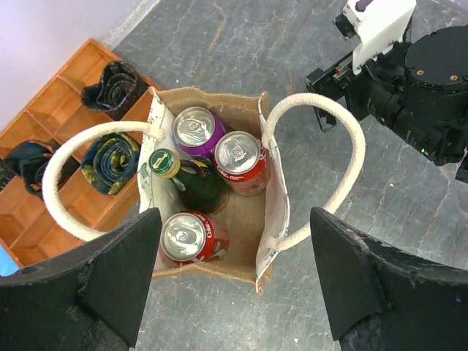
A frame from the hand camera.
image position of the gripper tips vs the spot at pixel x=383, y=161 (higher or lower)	lower
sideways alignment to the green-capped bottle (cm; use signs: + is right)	-3.8
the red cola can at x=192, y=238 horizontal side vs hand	left
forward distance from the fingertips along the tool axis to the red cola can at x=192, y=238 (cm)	6.9
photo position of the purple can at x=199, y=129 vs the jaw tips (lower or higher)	higher
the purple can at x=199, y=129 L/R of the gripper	left
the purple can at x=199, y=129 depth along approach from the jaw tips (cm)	18.8
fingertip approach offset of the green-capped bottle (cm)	12.1
